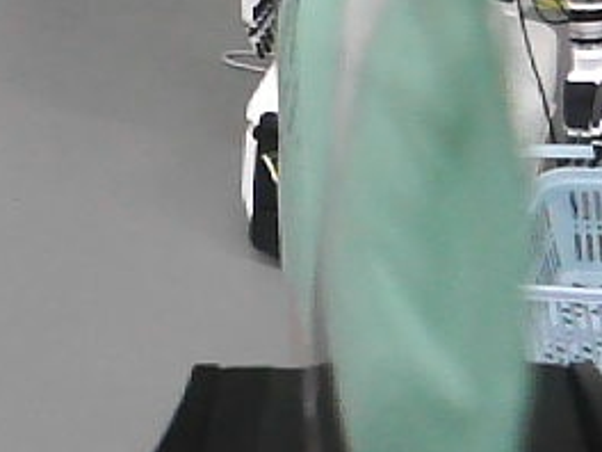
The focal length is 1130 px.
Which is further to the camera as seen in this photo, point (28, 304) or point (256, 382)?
point (28, 304)

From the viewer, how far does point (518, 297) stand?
0.253ft

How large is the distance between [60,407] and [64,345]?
123mm

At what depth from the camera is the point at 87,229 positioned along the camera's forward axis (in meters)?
1.922

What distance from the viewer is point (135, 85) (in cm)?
230.0

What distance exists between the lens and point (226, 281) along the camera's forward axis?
182.5 centimetres

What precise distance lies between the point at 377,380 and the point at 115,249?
1825 millimetres

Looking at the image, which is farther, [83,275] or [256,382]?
[83,275]

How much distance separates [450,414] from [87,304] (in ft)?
5.671

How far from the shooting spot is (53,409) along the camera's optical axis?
1601 mm

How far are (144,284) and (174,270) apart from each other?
54 millimetres

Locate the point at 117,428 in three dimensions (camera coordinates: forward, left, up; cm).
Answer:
(157.7, 24.6, -27.2)

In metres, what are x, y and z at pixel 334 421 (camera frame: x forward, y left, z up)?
(0.089, -0.003, -0.015)

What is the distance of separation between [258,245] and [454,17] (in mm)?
1764

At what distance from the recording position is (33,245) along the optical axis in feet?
6.187

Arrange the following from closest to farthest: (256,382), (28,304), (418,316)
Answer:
(418,316) → (256,382) → (28,304)

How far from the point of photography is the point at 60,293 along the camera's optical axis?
70.54 inches

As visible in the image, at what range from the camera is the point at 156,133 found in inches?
85.00

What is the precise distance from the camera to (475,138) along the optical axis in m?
0.074

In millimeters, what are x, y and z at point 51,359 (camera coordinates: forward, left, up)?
(1680, 357, -191)

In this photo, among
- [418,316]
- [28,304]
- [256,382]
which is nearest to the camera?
[418,316]
